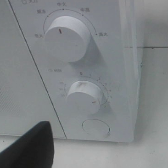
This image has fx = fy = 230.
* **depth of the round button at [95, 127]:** 28.3 cm
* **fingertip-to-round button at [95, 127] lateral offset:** Left: 2.2 cm
